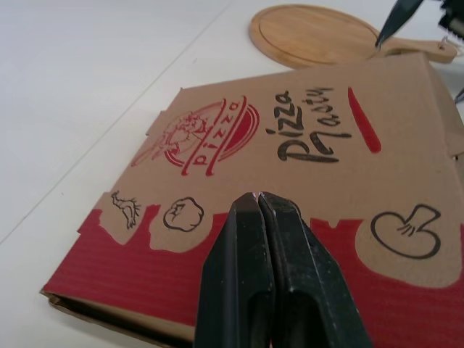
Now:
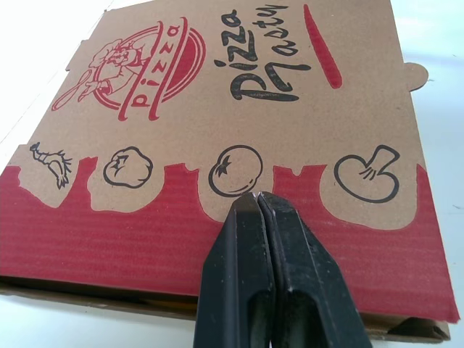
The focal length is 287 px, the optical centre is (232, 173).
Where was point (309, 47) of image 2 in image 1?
[351, 119]
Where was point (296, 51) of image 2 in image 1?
[338, 122]
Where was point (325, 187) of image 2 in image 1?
[361, 240]
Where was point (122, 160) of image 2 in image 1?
[179, 208]
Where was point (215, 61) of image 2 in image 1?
[267, 129]
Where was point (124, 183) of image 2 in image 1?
[178, 227]
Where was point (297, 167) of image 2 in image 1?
[334, 220]
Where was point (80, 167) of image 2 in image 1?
[146, 212]
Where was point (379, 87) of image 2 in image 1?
[419, 151]
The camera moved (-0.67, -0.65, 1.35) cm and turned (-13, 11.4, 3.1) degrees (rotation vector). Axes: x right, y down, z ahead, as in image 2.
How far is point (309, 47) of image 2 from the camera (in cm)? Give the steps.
In image 1: (351, 119)
Lens distortion: small
Corrected for the turn = (351, 119) rotated by (13, -11.4, -3.1) degrees = (289, 48)
Parallax in x = 289 - 309 = -20 px
Pixels from centre = 289 - 232 = 57 px
Depth = (focal length · move right - pixels from centre · move ahead) / parallax = (287 · (-0.67) - 57 · 1.35) / (-20) = (-192.29 - 76.95) / (-20) = -269.24 / (-20) = 13.5 cm
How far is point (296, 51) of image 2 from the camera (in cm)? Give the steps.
In image 1: (338, 122)
Lens distortion: small
Corrected for the turn = (338, 122) rotated by (13, -11.4, -3.1) degrees = (277, 51)
Parallax in x = 277 - 296 = -19 px
Pixels from centre = 277 - 232 = 45 px
Depth = (focal length · move right - pixels from centre · move ahead) / parallax = (287 · (-0.67) - 45 · 1.35) / (-19) = (-192.29 - 60.75) / (-19) = -253.04 / (-19) = 13.3 cm
